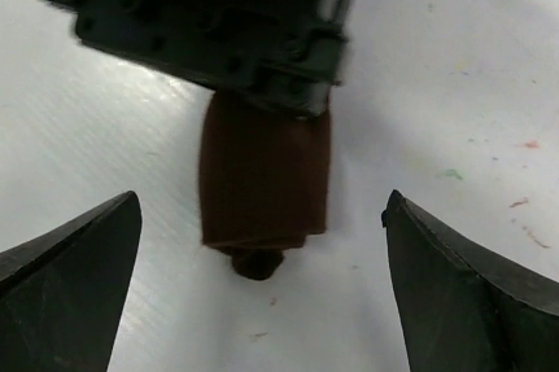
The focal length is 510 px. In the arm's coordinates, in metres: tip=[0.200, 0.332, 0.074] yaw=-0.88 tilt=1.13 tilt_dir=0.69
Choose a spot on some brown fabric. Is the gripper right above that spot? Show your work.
Brown fabric: pixel (263, 161)
Going straight down, the gripper lands at: (263, 219)
Offset right in the image: about 0.000 m
Offset up in the image: about 0.020 m
Image right, in the arm's axes = (cos(yaw), sin(yaw)) = (cos(-0.88), sin(-0.88)) = (0.637, -0.771)
Image up, in the arm's axes = (-sin(yaw), cos(yaw)) = (0.771, 0.637)
Move = offset right * image right + offset up * image up = 0.000 * (0.637, -0.771) + 0.020 * (0.771, 0.637) = (0.015, 0.013) m
Goal = tip + move = (0.200, 0.332) + (0.015, 0.013) = (0.215, 0.345) m
Length of the move = sqrt(0.015^2 + 0.013^2) = 0.01985 m
Lined up (within 0.02 m)? 0.01985 < 0.02, so yes
